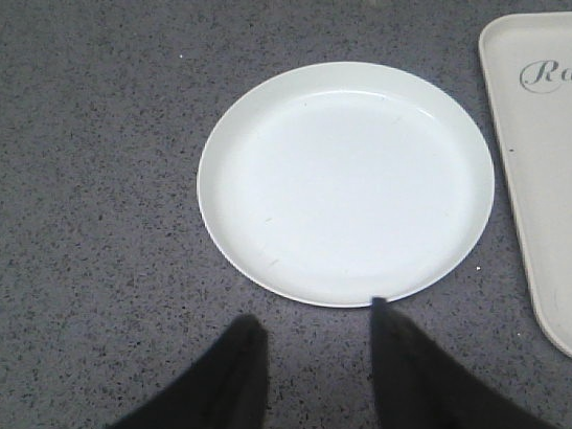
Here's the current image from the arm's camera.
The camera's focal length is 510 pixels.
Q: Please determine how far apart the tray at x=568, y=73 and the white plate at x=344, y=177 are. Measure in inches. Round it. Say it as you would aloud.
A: seven inches
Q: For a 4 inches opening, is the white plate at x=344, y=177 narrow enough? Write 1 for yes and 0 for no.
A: 0
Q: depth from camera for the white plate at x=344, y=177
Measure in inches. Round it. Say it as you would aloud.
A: fourteen inches
